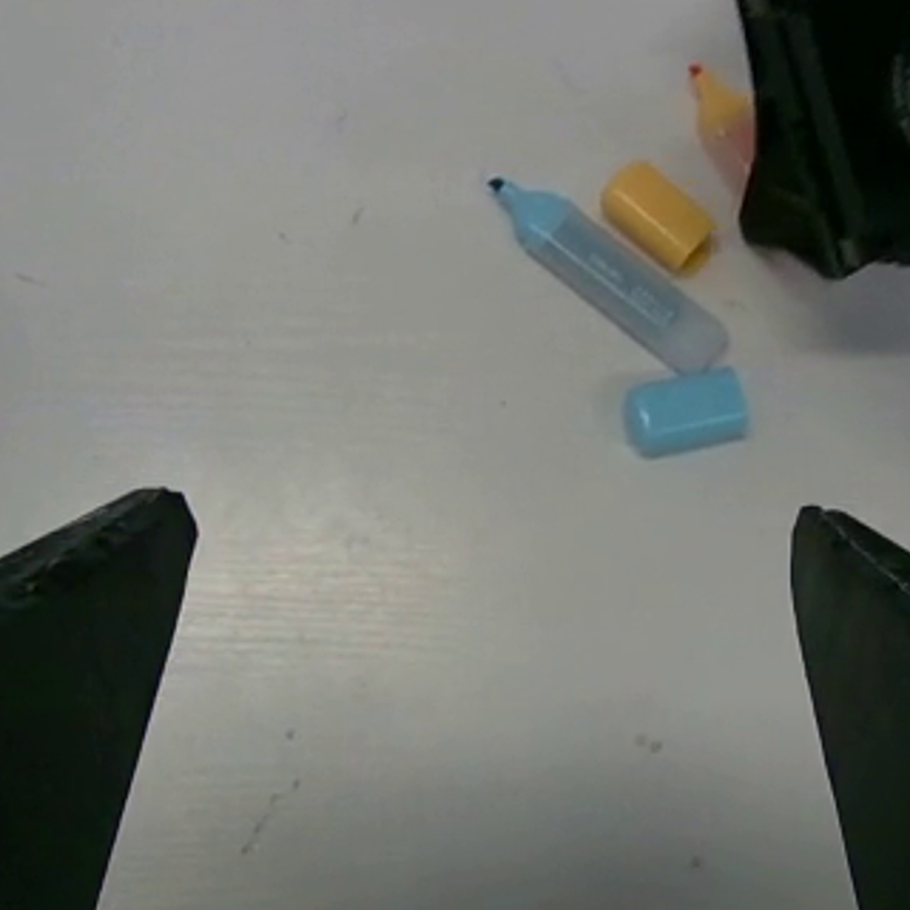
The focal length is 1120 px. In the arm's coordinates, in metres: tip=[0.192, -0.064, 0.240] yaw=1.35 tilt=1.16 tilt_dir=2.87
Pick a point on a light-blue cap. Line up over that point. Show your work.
Light-blue cap: pixel (678, 416)
Where the gripper would land: (434, 636)
Gap right in the image ≈ 0.080 m
Gap up in the image ≈ 0.074 m
Image right, in the arm's axes = (cos(yaw), sin(yaw)) = (cos(1.35), sin(1.35)) = (0.219, 0.976)
Image up, in the arm's axes = (-sin(yaw), cos(yaw)) = (-0.976, 0.219)
Move = gap right × image right + gap up × image up = 0.080 × (0.219, 0.976) + 0.074 × (-0.976, 0.219) = (-0.055, 0.094) m
Target = tip + move = (0.192, -0.064) + (-0.055, 0.094) = (0.137, 0.030) m
Distance to move = √((-0.055)² + 0.094²) = 0.109 m
Lined up before the move (within 0.02 m)? 0.109 ≥ 0.02, so no
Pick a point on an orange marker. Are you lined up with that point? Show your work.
Orange marker: pixel (729, 112)
Where the gripper would land: (434, 636)
Gap right in the image ≈ 0.106 m
Gap up in the image ≈ 0.198 m
Image right, in the arm's axes = (cos(yaw), sin(yaw)) = (cos(1.35), sin(1.35)) = (0.219, 0.976)
Image up, in the arm's axes = (-sin(yaw), cos(yaw)) = (-0.976, 0.219)
Move = gap right × image right + gap up × image up = 0.106 × (0.219, 0.976) + 0.198 × (-0.976, 0.219) = (-0.170, 0.147) m
Target = tip + move = (0.192, -0.064) + (-0.170, 0.147) = (0.022, 0.083) m
Distance to move = √((-0.170)² + 0.147²) = 0.225 m
Lined up (within 0.02 m)? 0.225 ≥ 0.02, so no
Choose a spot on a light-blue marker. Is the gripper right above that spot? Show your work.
Light-blue marker: pixel (558, 234)
Where the gripper would land: (434, 636)
Gap right in the image ≈ 0.039 m
Gap up in the image ≈ 0.141 m
Image right, in the arm's axes = (cos(yaw), sin(yaw)) = (cos(1.35), sin(1.35)) = (0.219, 0.976)
Image up, in the arm's axes = (-sin(yaw), cos(yaw)) = (-0.976, 0.219)
Move = gap right × image right + gap up × image up = 0.039 × (0.219, 0.976) + 0.141 × (-0.976, 0.219) = (-0.129, 0.069) m
Target = tip + move = (0.192, -0.064) + (-0.129, 0.069) = (0.063, 0.005) m
Distance to move = √((-0.129)² + 0.069²) = 0.146 m
Lined up (within 0.02 m)? 0.146 ≥ 0.02, so no
